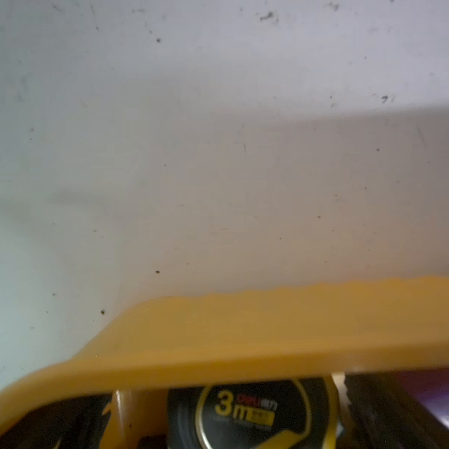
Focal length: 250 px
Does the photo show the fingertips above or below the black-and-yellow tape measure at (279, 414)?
In the photo, the fingertips are above the black-and-yellow tape measure at (279, 414).
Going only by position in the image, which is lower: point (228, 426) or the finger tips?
In the image, point (228, 426) appears lower than the finger tips.
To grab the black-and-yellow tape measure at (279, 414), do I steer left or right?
I'm going with right.
